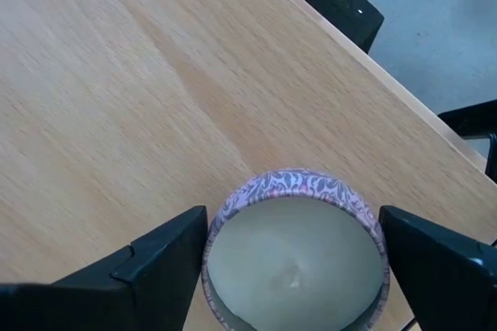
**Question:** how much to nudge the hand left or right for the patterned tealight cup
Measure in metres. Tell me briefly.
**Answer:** 0.004 m left.

